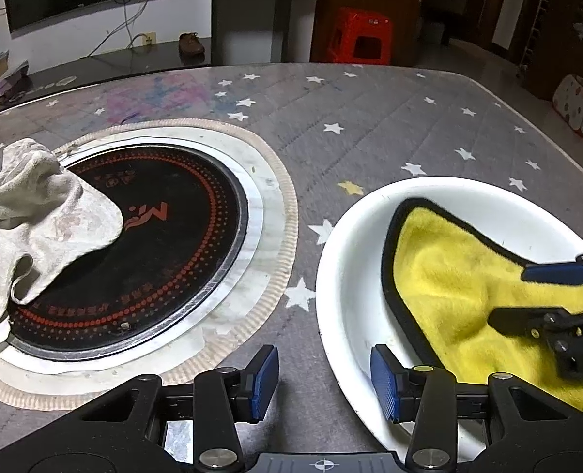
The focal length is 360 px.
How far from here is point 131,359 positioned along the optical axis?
0.182 meters

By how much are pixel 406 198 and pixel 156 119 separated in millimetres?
293

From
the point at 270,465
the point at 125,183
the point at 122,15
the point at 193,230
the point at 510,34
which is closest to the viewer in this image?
the point at 270,465

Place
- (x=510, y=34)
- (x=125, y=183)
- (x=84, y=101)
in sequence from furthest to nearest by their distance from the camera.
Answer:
1. (x=510, y=34)
2. (x=84, y=101)
3. (x=125, y=183)

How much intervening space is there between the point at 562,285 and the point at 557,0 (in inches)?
156.35

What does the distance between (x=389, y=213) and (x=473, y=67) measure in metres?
3.720

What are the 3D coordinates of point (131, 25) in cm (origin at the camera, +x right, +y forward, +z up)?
(-97.2, 174.1, 126.7)

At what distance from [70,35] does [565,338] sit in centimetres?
248.4

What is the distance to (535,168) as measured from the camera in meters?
0.362

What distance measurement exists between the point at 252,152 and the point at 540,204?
0.294 metres

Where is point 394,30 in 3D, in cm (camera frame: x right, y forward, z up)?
(65.6, 209.6, 141.7)

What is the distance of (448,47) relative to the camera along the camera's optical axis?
3519 mm

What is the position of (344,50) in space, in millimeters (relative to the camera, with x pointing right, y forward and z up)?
(279, 1884, 1083)

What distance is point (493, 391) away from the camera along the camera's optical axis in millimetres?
76

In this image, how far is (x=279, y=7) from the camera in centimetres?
172.3

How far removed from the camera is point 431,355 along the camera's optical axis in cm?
16.5

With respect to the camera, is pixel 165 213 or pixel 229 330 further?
pixel 165 213

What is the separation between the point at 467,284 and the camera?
199 millimetres

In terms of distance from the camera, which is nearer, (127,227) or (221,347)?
(221,347)

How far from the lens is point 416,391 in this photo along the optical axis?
3.74 inches

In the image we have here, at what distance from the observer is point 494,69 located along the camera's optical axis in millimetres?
3161

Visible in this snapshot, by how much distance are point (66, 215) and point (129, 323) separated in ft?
0.411
